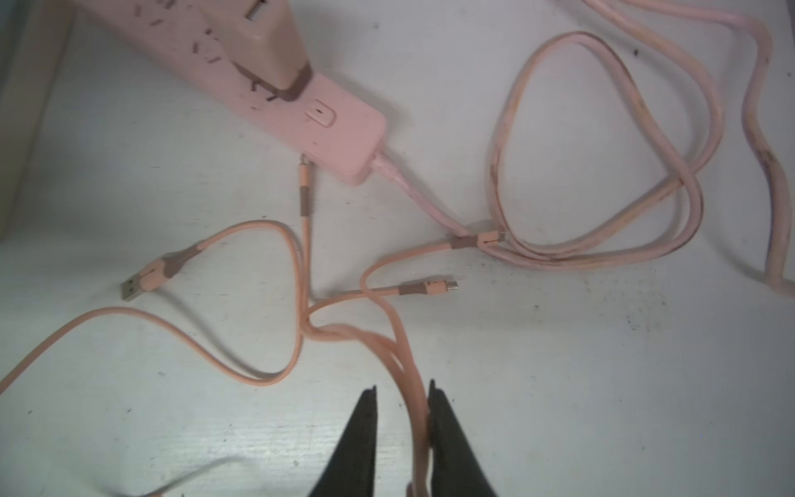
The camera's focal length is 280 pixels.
Would you need to add to the beige adapter at (252, 26)'s x-coordinate to reach the centre's x?
yes
Turned upside down, would this picture show the beige adapter at (252, 26) on the gripper's left?
no
